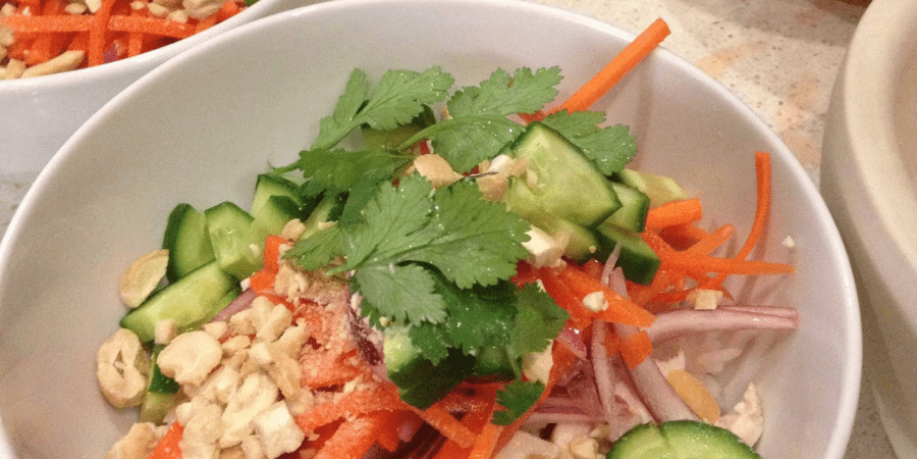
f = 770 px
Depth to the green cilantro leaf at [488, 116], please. In this image, the depth of the green cilantro leaf at [488, 116] is roughly 16.8 cm.
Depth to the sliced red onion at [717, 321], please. In this image, the depth of the sliced red onion at [717, 321] is roughly 15.7 cm.
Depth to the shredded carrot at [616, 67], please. In this image, the depth of the shredded carrot at [616, 67] is roughly 16.9 cm.
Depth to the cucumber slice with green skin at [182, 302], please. In this image, the depth of the cucumber slice with green skin at [182, 302] is roughly 16.5 cm.
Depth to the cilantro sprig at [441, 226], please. In this image, the depth of the cilantro sprig at [441, 226] is roughly 14.4 cm.
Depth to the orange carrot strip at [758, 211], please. In this image, the depth of the orange carrot strip at [758, 211] is roughly 15.9 cm.
